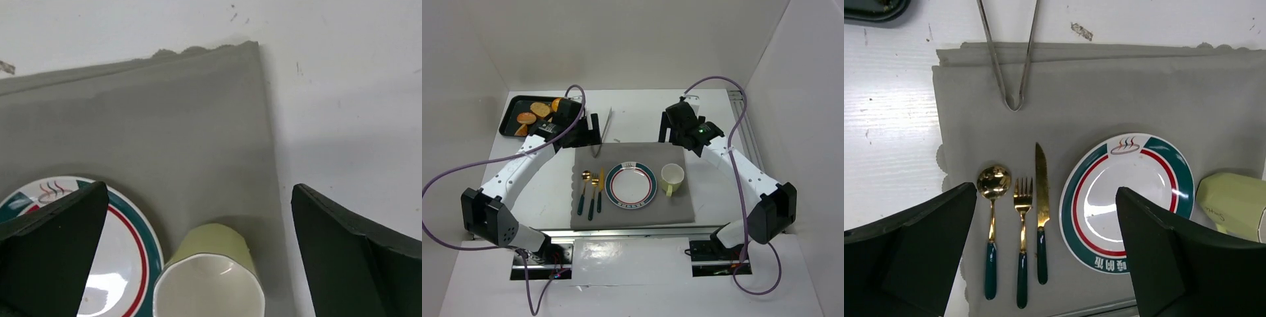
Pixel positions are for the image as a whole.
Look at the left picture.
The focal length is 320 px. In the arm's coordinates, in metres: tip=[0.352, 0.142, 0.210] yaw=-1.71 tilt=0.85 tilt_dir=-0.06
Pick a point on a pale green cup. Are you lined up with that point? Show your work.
Pale green cup: pixel (210, 300)
Spot straight below the gripper: (222, 163)
Gap right in the picture ≈ -0.003 m
Gap up in the picture ≈ -0.100 m
Picture right, in the arm's axes = (cos(yaw), sin(yaw)) = (cos(-1.71), sin(-1.71)) = (-0.139, -0.990)
Picture up, in the arm's axes = (-sin(yaw), cos(yaw)) = (0.990, -0.139)
Move = gap right · picture right + gap up · picture up = -0.003 · (-0.139, -0.990) + (-0.100) · (0.990, -0.139) = (-0.099, 0.017) m
New position = tip + move = (0.352, 0.142) + (-0.099, 0.017) = (0.253, 0.159) m
Distance to move = √((-0.099)² + 0.017²) = 0.100 m
Lined up (within 0.02 m)? 0.100 ≥ 0.02, so no
